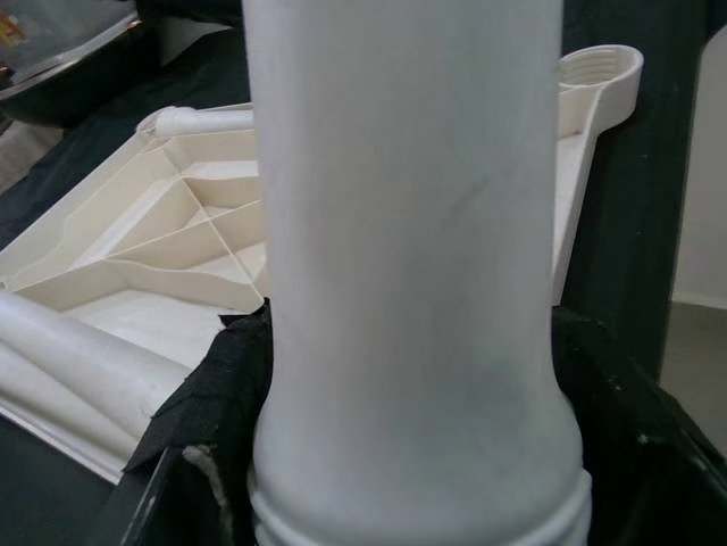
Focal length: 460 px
### Is pixel (665, 250) or is pixel (517, 334) the farther one from the camera?
pixel (665, 250)

### How far would I have to move to get from pixel (676, 237) to pixel (349, 137) in a straight line? A rough figure will do.
238 mm

### From where the camera is, is pixel (676, 237) the more distant one compared to pixel (280, 349)? Return a boolean.
true

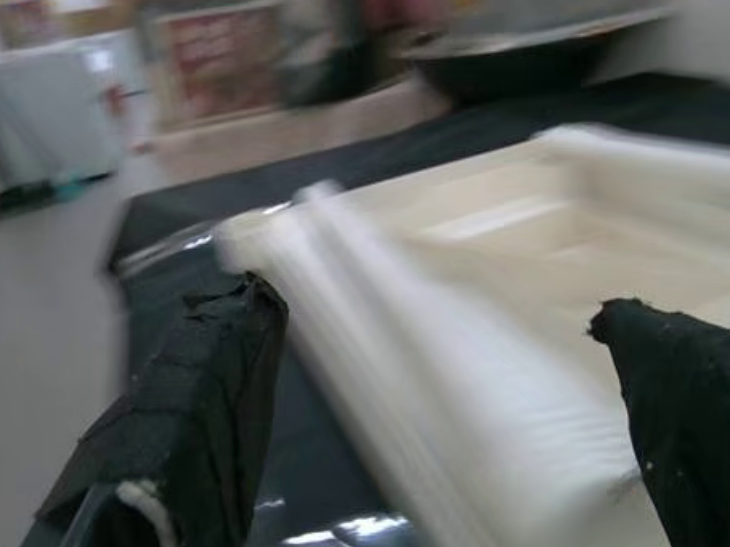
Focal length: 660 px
### Is pixel (332, 467) or is pixel (262, 413) the farther one from the camera?
pixel (332, 467)

### How far would I have to move to get from pixel (191, 48) to pixel (262, 413) in a straight line? A rough figure will do.
1186 mm

### From where the camera is, is pixel (281, 339) the more distant one compared to pixel (411, 374)? Return a boolean.
false

